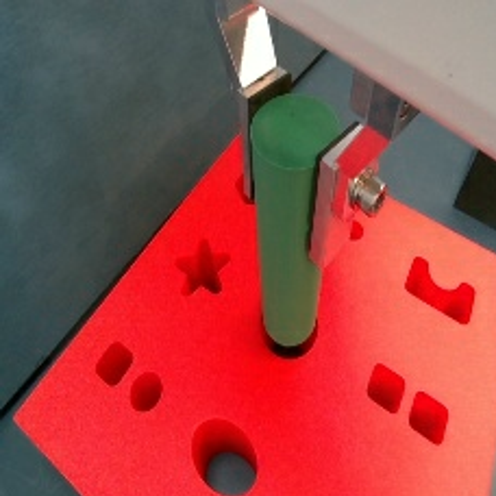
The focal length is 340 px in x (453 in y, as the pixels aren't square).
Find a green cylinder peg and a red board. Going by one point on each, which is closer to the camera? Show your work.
Green cylinder peg: pixel (290, 131), depth ≈ 12.4 cm
Red board: pixel (381, 438), depth ≈ 18.0 cm
Comparison: 12.4 < 18.0
Answer: green cylinder peg
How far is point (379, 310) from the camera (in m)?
0.215
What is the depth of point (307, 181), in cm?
12.0
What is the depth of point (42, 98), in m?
0.248
